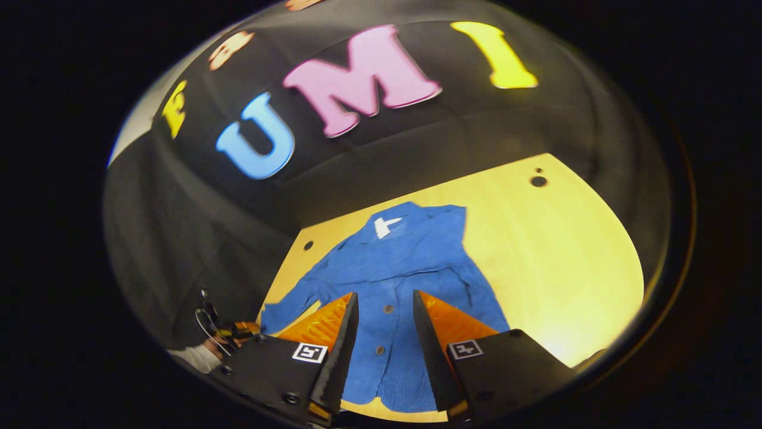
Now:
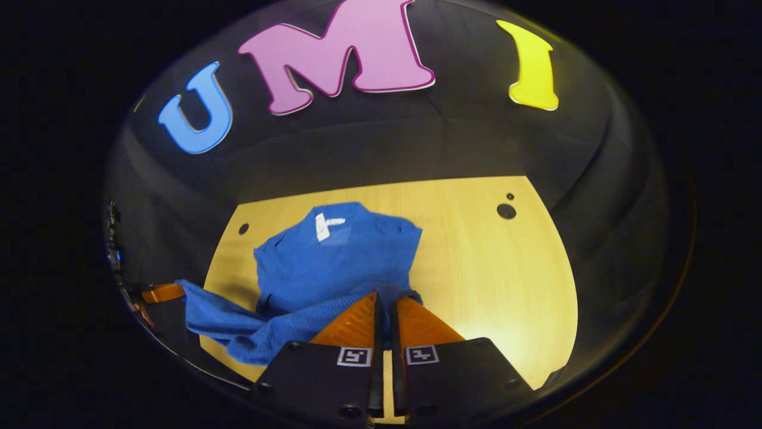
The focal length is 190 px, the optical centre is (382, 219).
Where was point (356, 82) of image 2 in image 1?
[386, 102]
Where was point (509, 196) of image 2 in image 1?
[538, 170]
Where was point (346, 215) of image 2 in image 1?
[402, 214]
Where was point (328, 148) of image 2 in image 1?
[376, 160]
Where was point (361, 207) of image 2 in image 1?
[413, 205]
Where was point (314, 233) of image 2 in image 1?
[374, 233]
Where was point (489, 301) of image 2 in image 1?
[546, 257]
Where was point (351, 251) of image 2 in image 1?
[411, 239]
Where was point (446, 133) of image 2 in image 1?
[466, 129]
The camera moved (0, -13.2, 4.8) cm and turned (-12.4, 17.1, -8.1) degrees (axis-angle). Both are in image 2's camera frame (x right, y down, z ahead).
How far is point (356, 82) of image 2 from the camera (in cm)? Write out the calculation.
Same point in image 1: (386, 102)
Lens distortion: too large to triangulate
Estimated depth ≈ 27.8 cm
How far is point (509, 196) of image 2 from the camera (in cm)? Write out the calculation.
Same point in image 1: (538, 170)
Lens distortion: too large to triangulate
Estimated depth ≈ 46.0 cm
